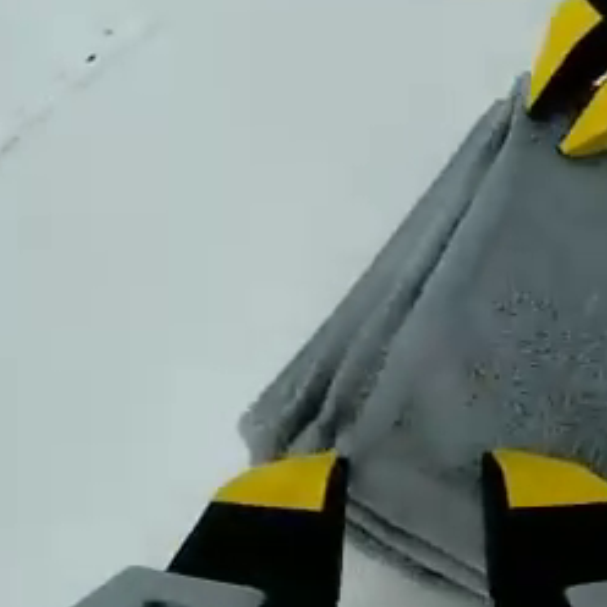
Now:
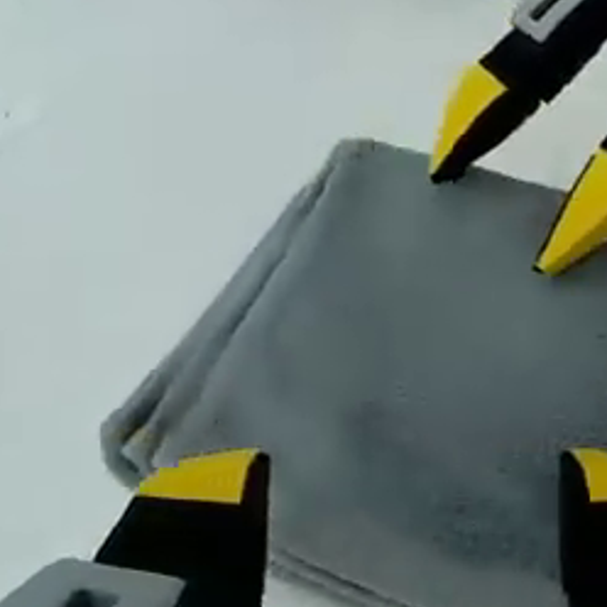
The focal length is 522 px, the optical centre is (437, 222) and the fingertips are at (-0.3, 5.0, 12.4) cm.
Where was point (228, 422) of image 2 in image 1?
[416, 407]
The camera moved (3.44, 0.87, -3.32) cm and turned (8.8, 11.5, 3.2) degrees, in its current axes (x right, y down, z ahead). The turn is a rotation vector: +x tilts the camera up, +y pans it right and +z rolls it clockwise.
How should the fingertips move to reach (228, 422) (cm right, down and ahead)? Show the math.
In image 1: (416, 407)
Lens distortion: too large to triangulate
Depth by eye ≈ 15.1 cm
Right of the camera ≈ -6.8 cm
Down from the camera ≈ 6.5 cm
Offset = (right, down, depth) − fingertips = (-6.8, 6.5, 15.1) − (-0.3, 5.0, 12.4) = (-6.5, 1.5, 2.7) cm
Between the fingers? no
